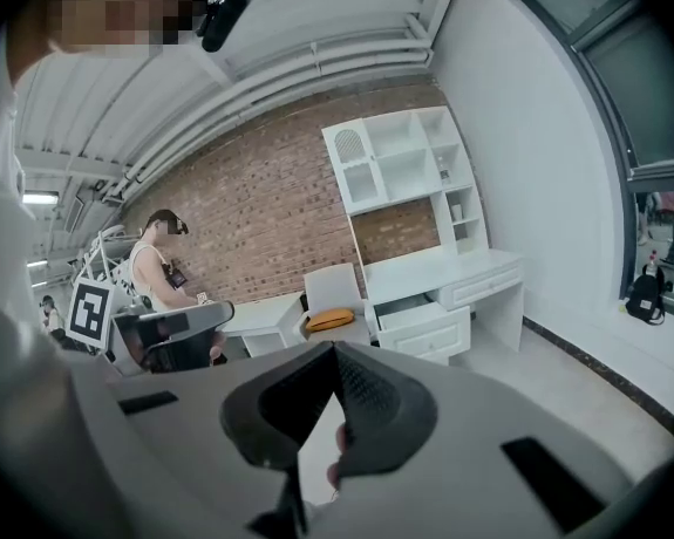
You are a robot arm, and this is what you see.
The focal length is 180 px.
In this picture, how far from the camera is pixel (340, 213)?
A: 3 feet B: 5 feet
=> B
Range to pixel (354, 292)?
A: 7 feet B: 5 feet
=> B
How far into the scene is pixel (339, 107), counting from the camera?
A: 1 foot B: 7 feet C: 4 feet D: 2 feet
=> C
Pixel (300, 164) is less than 3 feet from camera, true?
A: No B: Yes
=> A
Tell me the distance between pixel (340, 213) and pixel (354, 292). [feet] Roughly is fine.
=> 2 feet
